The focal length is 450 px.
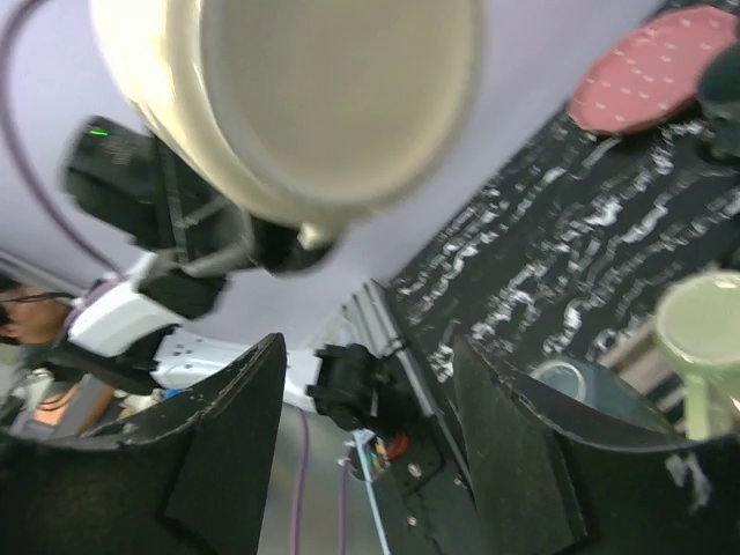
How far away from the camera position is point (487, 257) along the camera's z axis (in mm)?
648

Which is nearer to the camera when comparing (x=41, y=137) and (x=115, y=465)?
(x=115, y=465)

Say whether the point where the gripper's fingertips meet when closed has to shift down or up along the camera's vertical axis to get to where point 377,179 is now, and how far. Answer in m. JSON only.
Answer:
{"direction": "up", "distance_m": 0.045}

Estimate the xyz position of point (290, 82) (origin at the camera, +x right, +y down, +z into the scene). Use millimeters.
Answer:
(-18, -44, 99)

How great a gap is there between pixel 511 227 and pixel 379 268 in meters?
0.28

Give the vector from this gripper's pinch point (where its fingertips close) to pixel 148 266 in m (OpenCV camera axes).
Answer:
(-0.182, -0.032, 0.218)

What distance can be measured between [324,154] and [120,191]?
22.0cm

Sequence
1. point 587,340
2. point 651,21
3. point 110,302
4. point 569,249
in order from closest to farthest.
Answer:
point 110,302 → point 587,340 → point 569,249 → point 651,21

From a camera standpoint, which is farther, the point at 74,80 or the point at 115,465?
the point at 74,80

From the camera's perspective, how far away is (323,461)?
2.192 feet

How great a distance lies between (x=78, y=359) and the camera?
46.7cm

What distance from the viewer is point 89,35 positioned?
55.0 centimetres

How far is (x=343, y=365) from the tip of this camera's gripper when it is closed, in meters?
0.39

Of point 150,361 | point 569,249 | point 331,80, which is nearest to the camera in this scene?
point 331,80

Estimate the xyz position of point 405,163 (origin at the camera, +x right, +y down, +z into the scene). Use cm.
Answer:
(0.8, -3.1, 11.7)

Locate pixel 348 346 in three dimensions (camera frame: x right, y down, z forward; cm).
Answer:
(-3.1, 7.6, 54.4)

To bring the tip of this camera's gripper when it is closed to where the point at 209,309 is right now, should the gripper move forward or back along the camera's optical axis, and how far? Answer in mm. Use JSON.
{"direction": "forward", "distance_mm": 207}

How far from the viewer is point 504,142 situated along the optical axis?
755 millimetres

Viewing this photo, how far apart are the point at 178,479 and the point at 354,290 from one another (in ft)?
2.61

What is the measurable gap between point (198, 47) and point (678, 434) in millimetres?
433

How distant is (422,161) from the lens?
118 mm

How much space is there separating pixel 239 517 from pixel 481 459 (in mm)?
56

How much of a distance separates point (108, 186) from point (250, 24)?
228 mm

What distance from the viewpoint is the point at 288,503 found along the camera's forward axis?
2.094 feet

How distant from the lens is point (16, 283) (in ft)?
2.19

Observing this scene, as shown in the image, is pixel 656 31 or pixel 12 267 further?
pixel 12 267

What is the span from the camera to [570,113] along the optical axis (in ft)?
2.10
